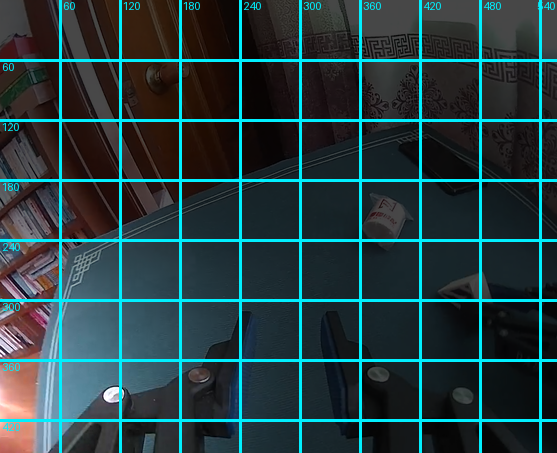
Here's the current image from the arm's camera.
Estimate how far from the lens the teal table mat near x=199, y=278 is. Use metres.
0.342 m
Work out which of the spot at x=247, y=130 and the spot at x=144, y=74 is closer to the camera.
the spot at x=144, y=74
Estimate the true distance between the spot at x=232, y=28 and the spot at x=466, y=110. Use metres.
0.744 m
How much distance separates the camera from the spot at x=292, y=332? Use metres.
0.257 m
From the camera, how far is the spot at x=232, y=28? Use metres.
0.769 m
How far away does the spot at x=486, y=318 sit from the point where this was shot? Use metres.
0.172 m
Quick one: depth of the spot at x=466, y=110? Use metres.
0.417 m
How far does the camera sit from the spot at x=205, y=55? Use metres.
0.667 m
